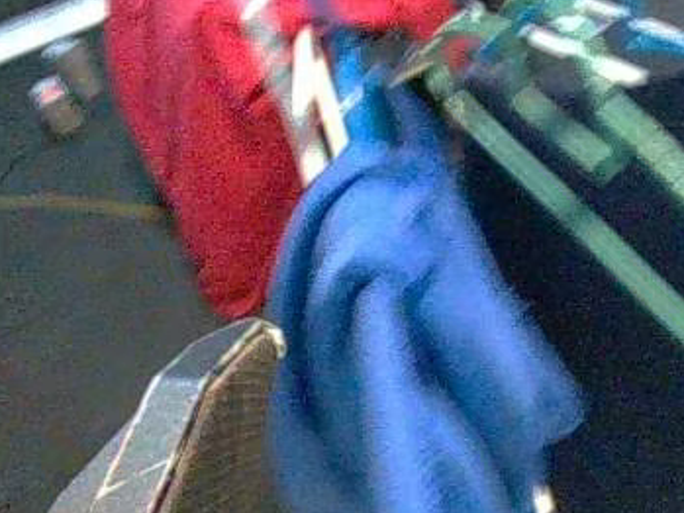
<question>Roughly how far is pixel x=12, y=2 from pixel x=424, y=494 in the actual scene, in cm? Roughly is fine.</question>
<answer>17 cm</answer>
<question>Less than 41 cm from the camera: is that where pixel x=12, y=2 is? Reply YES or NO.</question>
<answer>YES</answer>
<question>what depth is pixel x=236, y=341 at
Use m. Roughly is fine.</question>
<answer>0.10 m</answer>
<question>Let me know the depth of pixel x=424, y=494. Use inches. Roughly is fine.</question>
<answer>6 in</answer>
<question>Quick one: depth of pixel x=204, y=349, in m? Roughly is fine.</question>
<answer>0.10 m</answer>
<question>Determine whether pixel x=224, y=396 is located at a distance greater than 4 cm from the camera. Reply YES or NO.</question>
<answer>YES</answer>
